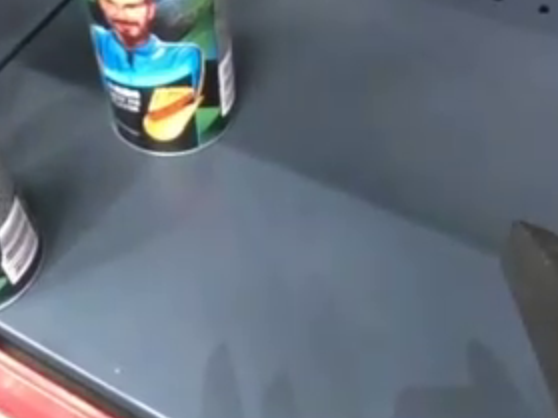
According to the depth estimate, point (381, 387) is 25.9 centimeters from the camera.
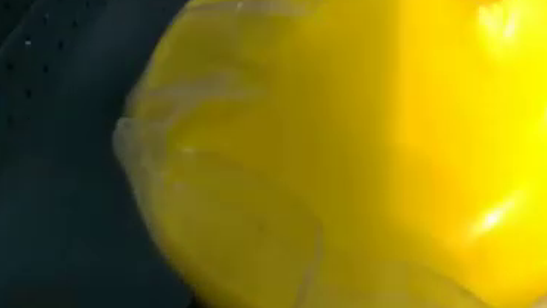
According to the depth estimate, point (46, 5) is 38.4 centimeters from the camera.
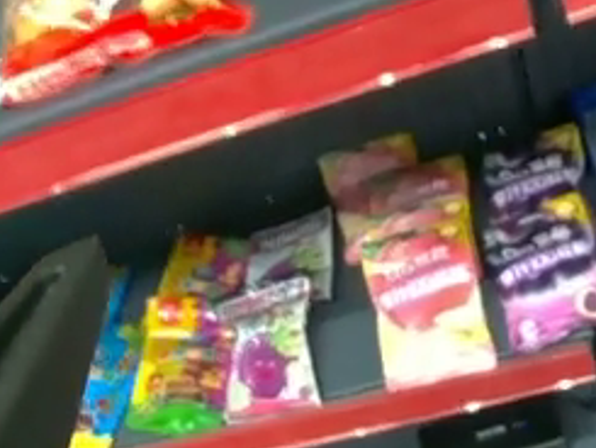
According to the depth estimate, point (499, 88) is 86.9 centimeters from the camera.
